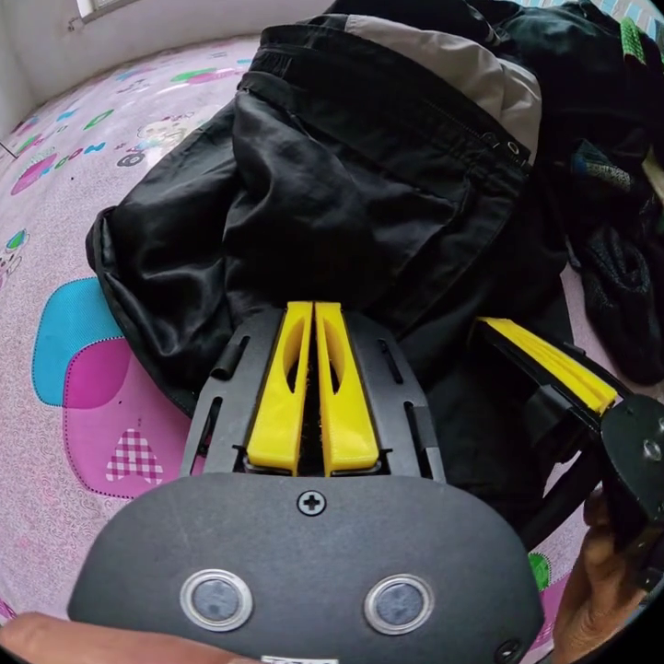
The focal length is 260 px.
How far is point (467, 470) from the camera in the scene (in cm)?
14.8

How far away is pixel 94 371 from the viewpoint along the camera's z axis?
159 millimetres

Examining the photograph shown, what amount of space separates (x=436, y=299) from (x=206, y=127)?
0.310 metres

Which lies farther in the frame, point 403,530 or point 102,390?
point 102,390

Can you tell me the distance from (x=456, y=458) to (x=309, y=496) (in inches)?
5.47

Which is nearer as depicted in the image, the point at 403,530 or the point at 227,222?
the point at 403,530

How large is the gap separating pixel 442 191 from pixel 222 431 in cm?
20.2

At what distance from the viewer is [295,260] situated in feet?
0.547

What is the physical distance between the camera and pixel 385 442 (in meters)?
0.070

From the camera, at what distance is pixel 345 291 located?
0.567 ft

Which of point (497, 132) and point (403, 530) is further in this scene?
point (497, 132)

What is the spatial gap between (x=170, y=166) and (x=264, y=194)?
0.458 ft

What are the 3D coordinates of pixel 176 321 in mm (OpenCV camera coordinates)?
(-108, -5, 159)

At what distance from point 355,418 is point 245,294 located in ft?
0.433

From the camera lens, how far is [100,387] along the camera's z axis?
6.13 inches

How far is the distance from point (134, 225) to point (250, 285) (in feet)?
0.384

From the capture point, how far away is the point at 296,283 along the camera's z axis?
172mm

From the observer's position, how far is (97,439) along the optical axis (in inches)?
5.49

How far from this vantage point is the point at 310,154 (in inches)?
6.30

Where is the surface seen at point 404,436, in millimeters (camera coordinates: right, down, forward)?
(21, 30, 71)

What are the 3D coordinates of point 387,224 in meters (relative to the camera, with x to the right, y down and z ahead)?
(0.040, -0.074, 0.170)
